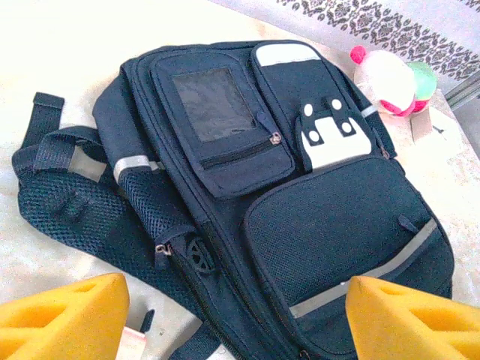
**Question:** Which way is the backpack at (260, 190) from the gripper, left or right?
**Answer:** Right

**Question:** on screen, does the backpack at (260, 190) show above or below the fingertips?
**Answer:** Above

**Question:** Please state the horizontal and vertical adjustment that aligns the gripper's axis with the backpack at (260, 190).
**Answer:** Right 2.4 centimeters, down 6.7 centimeters

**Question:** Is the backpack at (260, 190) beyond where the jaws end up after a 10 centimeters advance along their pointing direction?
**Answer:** Yes

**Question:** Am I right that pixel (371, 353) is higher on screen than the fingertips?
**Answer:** No

